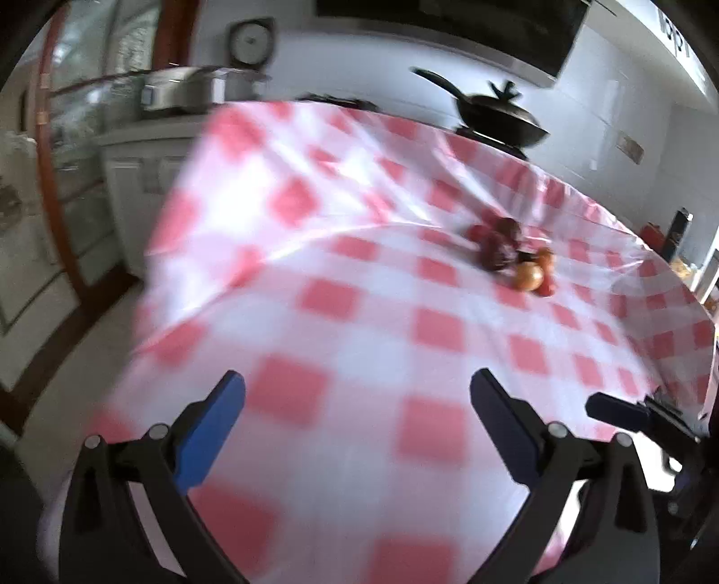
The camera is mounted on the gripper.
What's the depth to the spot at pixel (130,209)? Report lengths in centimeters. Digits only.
78.4
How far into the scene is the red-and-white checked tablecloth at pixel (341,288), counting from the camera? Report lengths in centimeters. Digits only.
29.8
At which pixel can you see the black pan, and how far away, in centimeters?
(498,116), 53.0 cm
